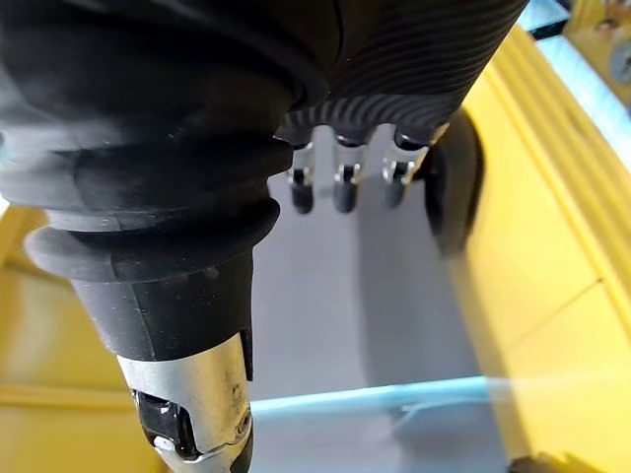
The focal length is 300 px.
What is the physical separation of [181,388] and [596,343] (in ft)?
0.791

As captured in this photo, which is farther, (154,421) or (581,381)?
(581,381)

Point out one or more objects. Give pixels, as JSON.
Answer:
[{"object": "housing", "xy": [455, 176]}]

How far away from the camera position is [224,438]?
9.0cm

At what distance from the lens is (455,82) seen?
0.263 ft

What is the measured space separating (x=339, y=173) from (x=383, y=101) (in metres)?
0.082

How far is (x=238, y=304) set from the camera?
3.15 inches

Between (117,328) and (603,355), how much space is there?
256 millimetres

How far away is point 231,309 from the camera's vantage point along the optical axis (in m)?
0.079

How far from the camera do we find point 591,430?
18.8 cm

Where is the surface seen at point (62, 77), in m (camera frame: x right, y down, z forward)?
(-0.034, -0.024, 0.040)

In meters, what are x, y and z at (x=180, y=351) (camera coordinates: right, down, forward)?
(-0.032, 0.026, 0.075)

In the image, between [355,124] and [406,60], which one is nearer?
[406,60]

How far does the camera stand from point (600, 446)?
18.1 centimetres

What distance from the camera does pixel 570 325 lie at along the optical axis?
208 mm

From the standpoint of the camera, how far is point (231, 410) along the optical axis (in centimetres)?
9.0

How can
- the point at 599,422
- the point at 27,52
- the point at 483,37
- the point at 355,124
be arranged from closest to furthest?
1. the point at 27,52
2. the point at 483,37
3. the point at 355,124
4. the point at 599,422
